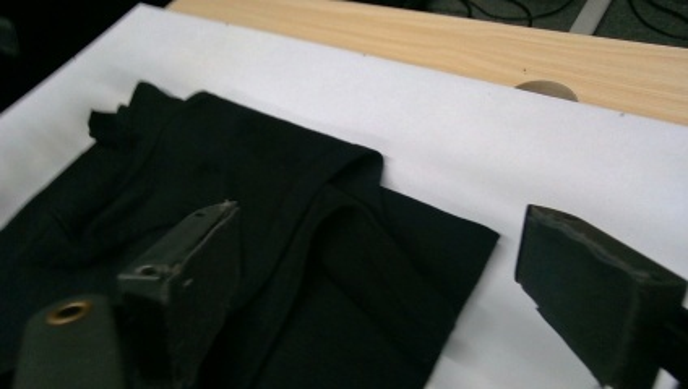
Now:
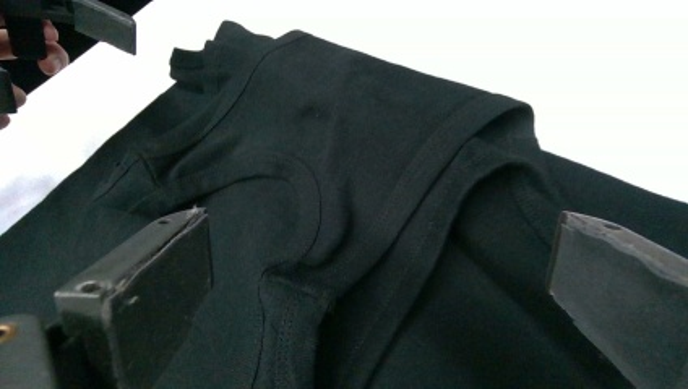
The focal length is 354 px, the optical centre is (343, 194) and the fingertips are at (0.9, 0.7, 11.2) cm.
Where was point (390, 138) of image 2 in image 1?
[267, 188]
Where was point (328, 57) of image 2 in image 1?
[222, 119]
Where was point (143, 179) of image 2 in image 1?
[59, 238]
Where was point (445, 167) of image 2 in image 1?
[307, 210]
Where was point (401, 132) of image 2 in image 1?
[275, 182]
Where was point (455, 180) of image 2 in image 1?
[310, 221]
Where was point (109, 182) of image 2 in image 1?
[26, 243]
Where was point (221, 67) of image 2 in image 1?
[134, 128]
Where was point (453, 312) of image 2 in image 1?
[316, 323]
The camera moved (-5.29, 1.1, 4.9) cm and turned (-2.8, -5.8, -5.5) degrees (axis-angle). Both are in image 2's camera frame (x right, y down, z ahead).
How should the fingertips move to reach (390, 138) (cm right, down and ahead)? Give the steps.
Same point in image 1: (267, 188)
Lens distortion: small
Corrected for the turn = (267, 188) rotated by (2.8, 5.8, 5.5) degrees = (305, 165)
Shift in x = 305 - 390 = -85 px
Pixels from centre = 305 - 343 = -38 px
Depth = (focal length · move right - pixels from centre · move ahead) / shift = (354 · (-5.29) - (-38) · 4.9) / (-85) = (-1872.66 - (-186.2)) / (-85) = -1686.46 / (-85) = 19.8 cm
Right of the camera = (x - centre x) · depth / focal length = (390 - 343) · 19.8 / 354 = 2.6 cm
Down from the camera = (y - centre y) · depth / focal length = (138 - 194) · 19.8 / 354 = -3.1 cm
Offset = (right, down, depth) - fingertips = (2.6, -3.1, 19.8) - (0.9, 0.7, 11.2) = (1.7, -3.8, 8.6) cm
Would closing now pinch that exact spot? no
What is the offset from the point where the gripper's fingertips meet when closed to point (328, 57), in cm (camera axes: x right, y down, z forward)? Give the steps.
Same point in image 1: (222, 119)
Lens distortion: small
Corrected for the turn = (222, 119) rotated by (2.8, 5.8, 5.5) degrees = (268, 94)
Shift in x = 268 - 328 = -60 px
Pixels from centre = 268 - 343 = -75 px
Depth = (focal length · move right - pixels from centre · move ahead) / shift = (354 · (-5.29) - (-75) · 4.9) / (-60) = (-1872.66 - (-367.5)) / (-60) = -1505.16 / (-60) = 25.1 cm
Right of the camera = (x - centre x) · depth / focal length = (328 - 343) · 25.1 / 354 = -1.1 cm
Down from the camera = (y - centre y) · depth / focal length = (57 - 194) · 25.1 / 354 = -9.7 cm
Offset = (right, down, depth) - fingertips = (-1.1, -9.7, 25.1) - (0.9, 0.7, 11.2) = (-2.0, -10.4, 13.9) cm
Would closing now pinch that exact spot? no
